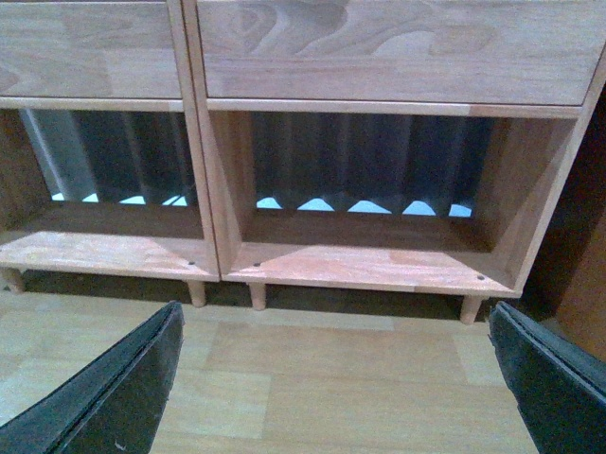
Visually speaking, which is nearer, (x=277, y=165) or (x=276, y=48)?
(x=276, y=48)

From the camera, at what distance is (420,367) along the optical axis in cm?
74.0

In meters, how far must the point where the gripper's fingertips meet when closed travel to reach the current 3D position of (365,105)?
0.504

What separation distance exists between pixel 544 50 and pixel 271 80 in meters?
0.375

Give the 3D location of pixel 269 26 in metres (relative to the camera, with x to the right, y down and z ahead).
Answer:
(-0.047, -0.282, 0.514)

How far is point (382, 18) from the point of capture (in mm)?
498

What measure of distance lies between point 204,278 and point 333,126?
468 millimetres

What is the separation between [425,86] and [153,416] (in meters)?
0.554

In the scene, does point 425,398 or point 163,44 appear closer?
point 163,44

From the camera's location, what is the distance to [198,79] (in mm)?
562

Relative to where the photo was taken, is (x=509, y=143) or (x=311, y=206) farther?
(x=311, y=206)

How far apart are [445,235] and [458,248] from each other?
5.4cm

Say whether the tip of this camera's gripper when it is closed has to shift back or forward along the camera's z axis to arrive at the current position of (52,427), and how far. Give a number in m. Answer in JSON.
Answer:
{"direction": "back", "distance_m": 0.040}

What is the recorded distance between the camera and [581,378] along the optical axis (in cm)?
7.2

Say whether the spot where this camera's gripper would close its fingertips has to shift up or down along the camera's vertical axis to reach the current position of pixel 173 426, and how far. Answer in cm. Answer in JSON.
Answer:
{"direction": "down", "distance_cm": 31.2}

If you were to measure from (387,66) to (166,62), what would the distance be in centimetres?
32.4

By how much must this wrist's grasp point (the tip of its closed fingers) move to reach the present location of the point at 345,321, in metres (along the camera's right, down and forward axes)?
(0.084, 0.175, 0.729)

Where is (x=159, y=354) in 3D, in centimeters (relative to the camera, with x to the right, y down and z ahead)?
(-3.3, 2.8, 8.5)

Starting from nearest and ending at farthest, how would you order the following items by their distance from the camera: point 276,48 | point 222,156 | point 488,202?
point 276,48
point 222,156
point 488,202

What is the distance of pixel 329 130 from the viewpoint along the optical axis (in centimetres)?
91.7

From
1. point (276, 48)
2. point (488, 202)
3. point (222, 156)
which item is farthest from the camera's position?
point (488, 202)

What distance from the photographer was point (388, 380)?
0.718 meters

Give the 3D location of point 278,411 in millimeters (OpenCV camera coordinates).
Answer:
(-43, 320, 665)

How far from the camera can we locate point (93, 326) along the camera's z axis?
837mm

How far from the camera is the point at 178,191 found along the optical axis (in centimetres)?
102.7

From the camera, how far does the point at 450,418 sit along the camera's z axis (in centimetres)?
65.4

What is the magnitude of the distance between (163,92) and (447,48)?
0.419 m
